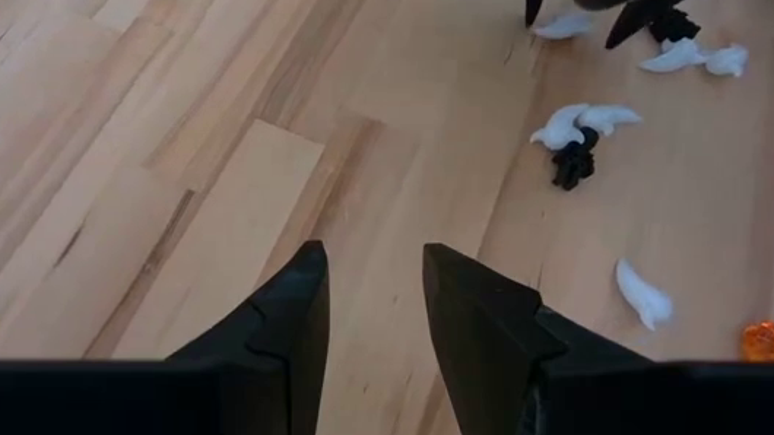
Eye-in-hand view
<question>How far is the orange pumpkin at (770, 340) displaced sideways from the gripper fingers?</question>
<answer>18.5 centimetres to the right.</answer>
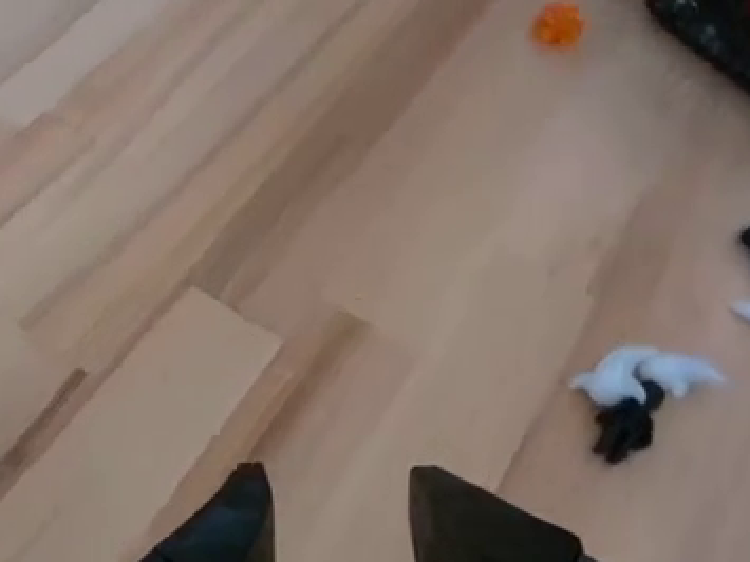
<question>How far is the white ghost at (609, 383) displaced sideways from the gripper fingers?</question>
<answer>10.9 centimetres to the right.</answer>
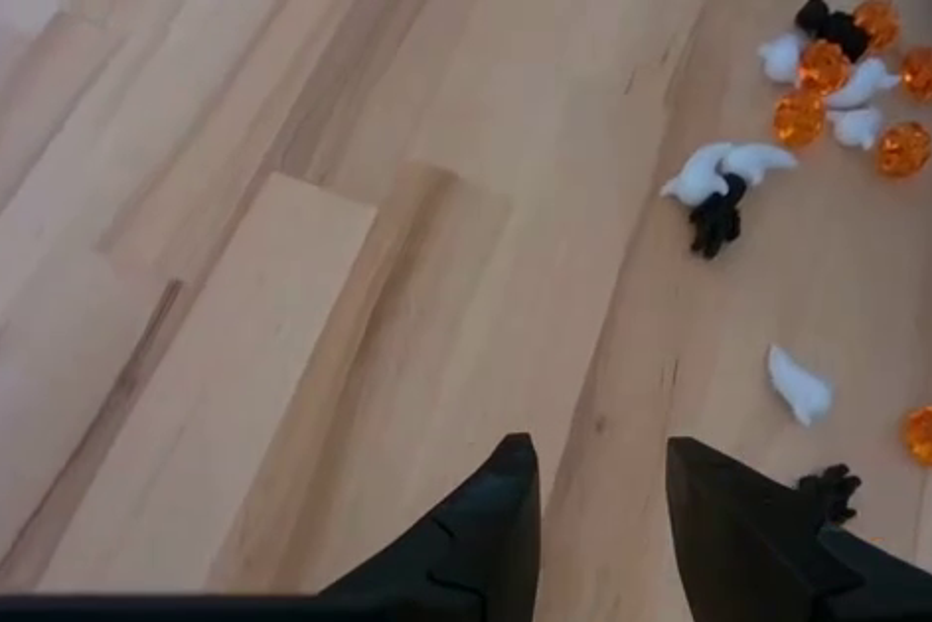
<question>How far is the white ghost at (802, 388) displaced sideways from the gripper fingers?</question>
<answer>8.0 centimetres to the right.</answer>
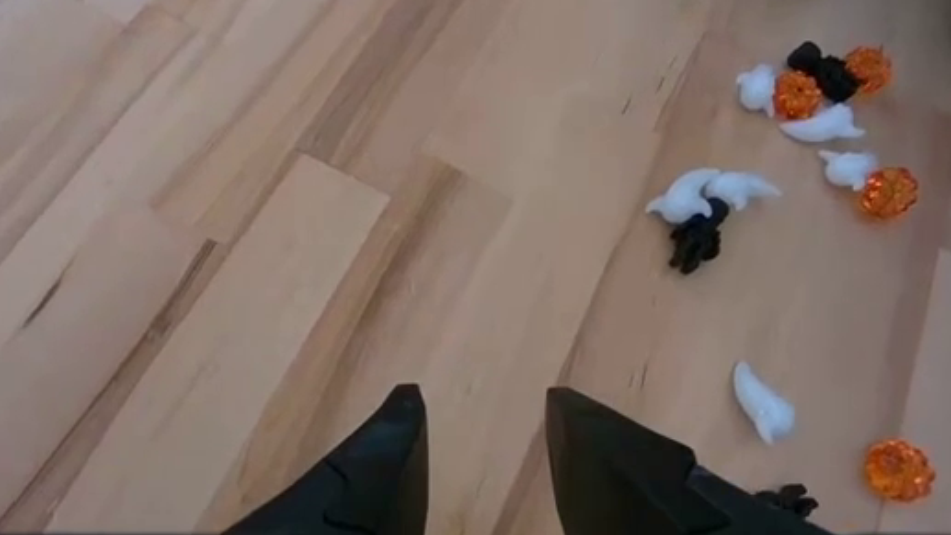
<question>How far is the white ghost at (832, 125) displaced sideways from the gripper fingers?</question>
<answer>17.1 centimetres to the right.</answer>
